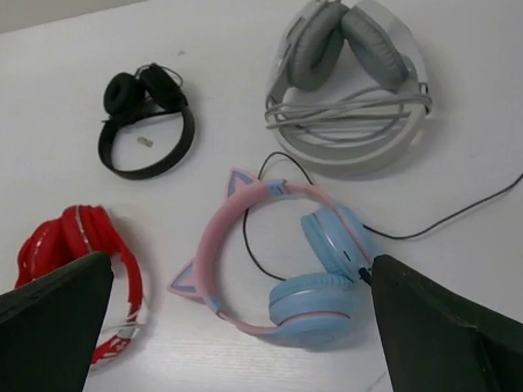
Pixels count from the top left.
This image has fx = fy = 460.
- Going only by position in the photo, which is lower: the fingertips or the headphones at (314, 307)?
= the headphones at (314, 307)
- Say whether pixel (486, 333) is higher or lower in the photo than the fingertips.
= lower
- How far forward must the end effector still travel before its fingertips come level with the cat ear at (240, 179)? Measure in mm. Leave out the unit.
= 308
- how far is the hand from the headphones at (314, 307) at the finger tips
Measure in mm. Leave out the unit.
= 285
